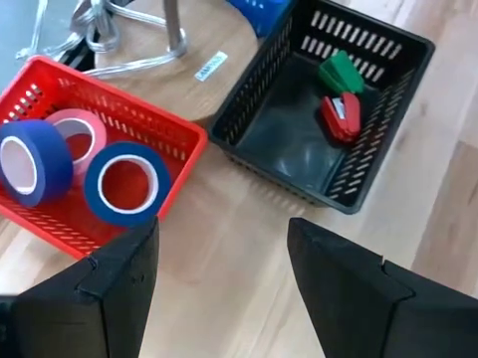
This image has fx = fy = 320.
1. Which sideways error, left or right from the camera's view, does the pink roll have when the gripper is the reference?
left
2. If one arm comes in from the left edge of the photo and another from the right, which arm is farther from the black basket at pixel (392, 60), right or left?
left
